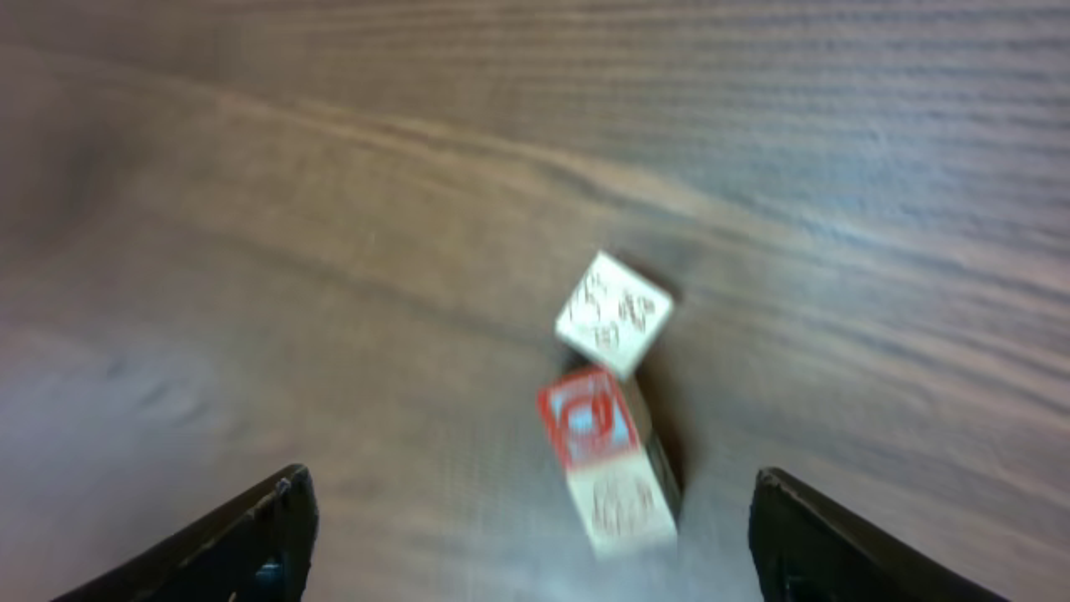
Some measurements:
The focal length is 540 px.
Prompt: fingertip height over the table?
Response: 4.7 inches

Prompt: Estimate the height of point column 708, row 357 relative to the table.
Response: 0.0 inches

